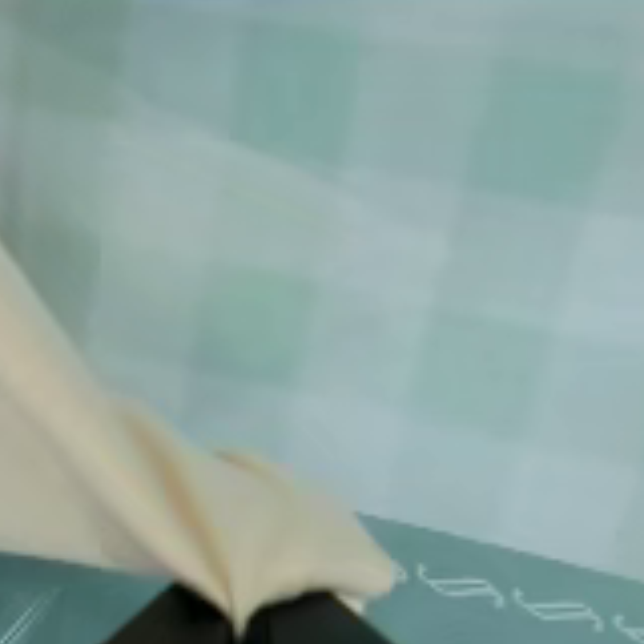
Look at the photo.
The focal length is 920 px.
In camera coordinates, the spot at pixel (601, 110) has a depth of 306 millimetres.
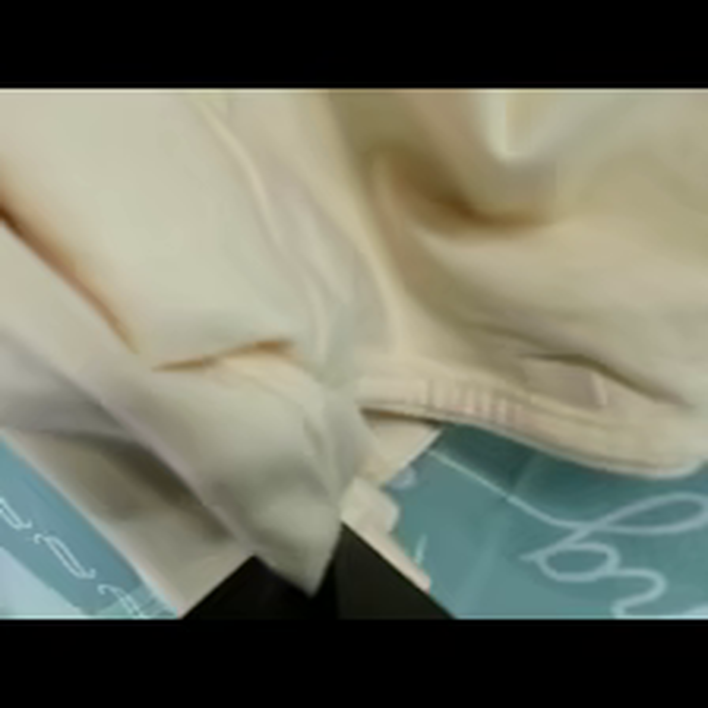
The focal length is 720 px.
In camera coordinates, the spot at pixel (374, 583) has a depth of 146 millimetres.
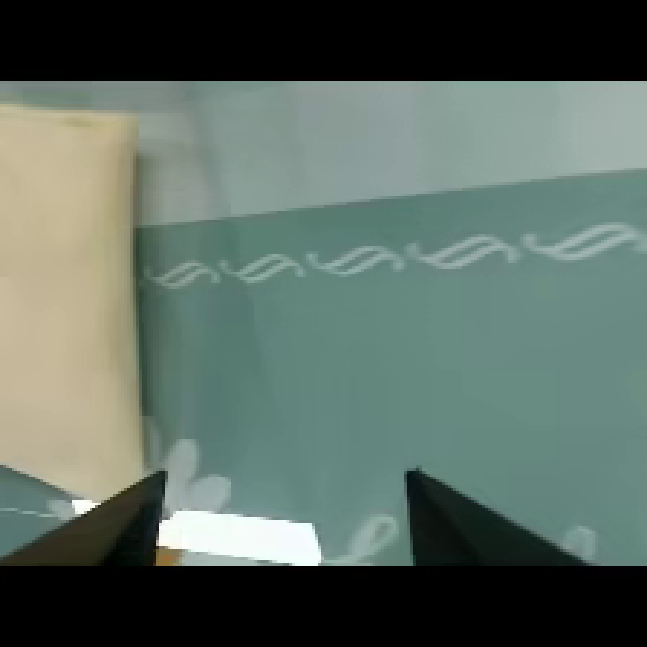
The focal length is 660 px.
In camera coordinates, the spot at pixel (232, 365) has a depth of 262 millimetres.
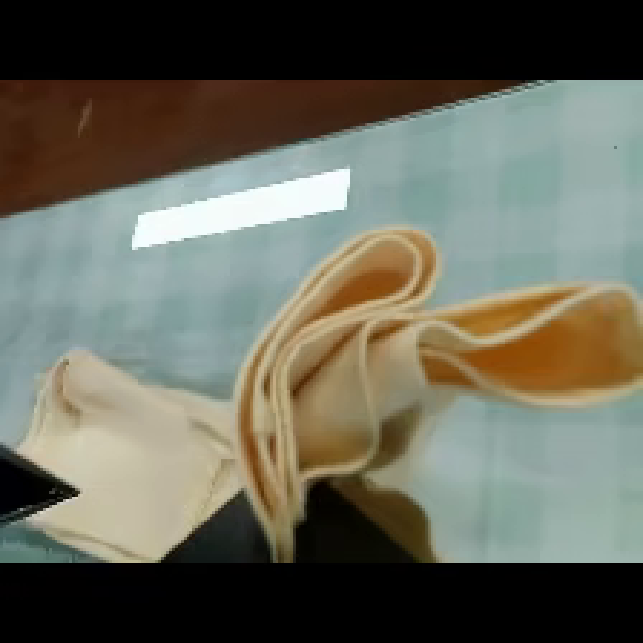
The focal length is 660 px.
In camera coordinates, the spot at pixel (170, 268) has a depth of 618 millimetres.
